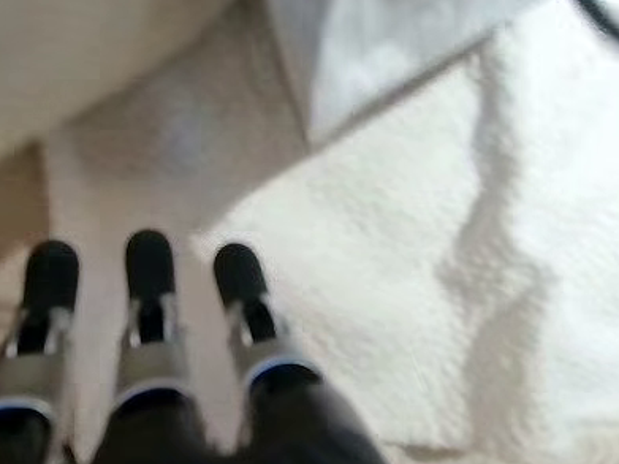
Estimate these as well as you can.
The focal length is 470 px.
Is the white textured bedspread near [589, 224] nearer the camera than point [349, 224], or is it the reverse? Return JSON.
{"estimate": "point [349, 224]"}

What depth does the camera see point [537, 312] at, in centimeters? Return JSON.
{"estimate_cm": 26.8}

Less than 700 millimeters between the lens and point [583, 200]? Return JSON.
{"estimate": true}

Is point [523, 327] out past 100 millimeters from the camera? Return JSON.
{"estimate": true}

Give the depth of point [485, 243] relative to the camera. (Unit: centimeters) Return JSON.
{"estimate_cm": 27.1}

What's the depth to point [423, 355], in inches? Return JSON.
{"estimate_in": 10.0}

